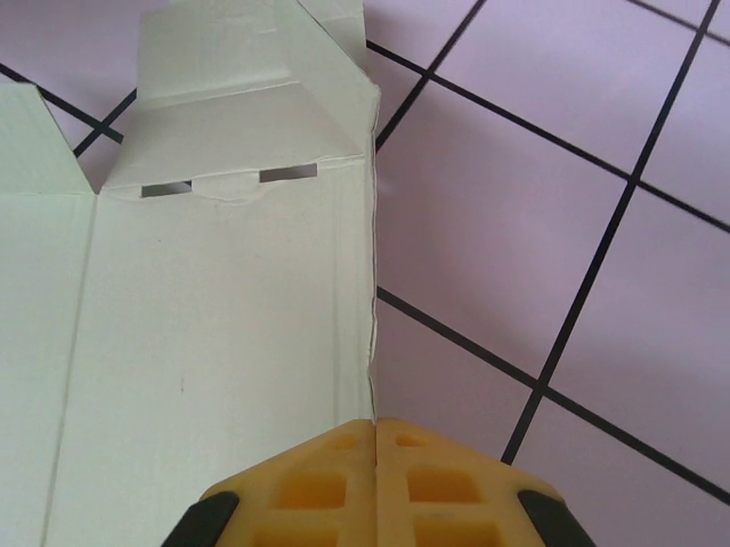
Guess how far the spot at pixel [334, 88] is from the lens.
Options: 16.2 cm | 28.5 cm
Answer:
16.2 cm
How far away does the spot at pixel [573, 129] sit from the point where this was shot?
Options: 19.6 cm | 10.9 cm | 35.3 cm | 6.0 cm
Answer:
19.6 cm
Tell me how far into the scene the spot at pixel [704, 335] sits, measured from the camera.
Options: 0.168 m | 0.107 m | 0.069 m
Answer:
0.168 m
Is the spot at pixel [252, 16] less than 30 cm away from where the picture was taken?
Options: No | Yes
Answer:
Yes
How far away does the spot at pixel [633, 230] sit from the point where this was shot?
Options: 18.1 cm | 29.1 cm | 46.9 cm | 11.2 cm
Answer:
18.1 cm
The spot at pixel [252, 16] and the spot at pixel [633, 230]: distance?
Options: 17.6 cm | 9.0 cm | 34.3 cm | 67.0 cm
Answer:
17.6 cm
